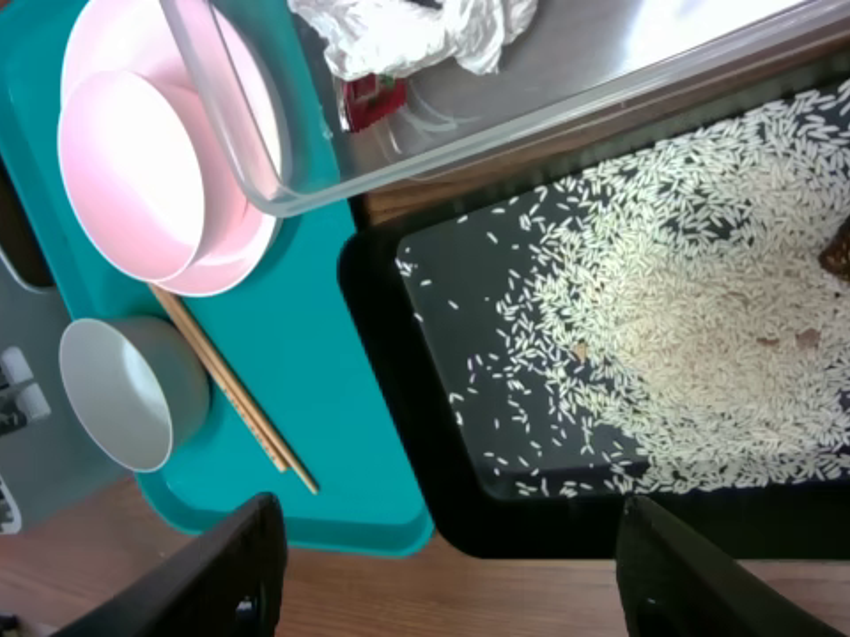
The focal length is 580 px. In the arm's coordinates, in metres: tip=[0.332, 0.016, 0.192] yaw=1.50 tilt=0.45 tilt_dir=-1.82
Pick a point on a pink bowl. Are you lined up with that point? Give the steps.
Pink bowl: at (156, 197)
Spot straight below the gripper: (635, 260)
Error right in the picture ≈ -0.309 m
Error up in the picture ≈ 0.008 m
Picture right, in the arm's axes = (cos(yaw), sin(yaw)) = (cos(1.50), sin(1.50)) = (0.071, 0.997)
Picture up, in the arm's axes = (-sin(yaw), cos(yaw)) = (-0.997, 0.071)
Move = error right × picture right + error up × picture up = -0.309 × (0.071, 0.997) + 0.008 × (-0.997, 0.071) = (-0.030, -0.308) m
Target = tip + move = (0.332, 0.016) + (-0.030, -0.308) = (0.302, -0.292) m
Distance to move = √((-0.030)² + (-0.308)²) = 0.309 m
Lined up (within 0.02 m)? 0.309 ≥ 0.02, so no
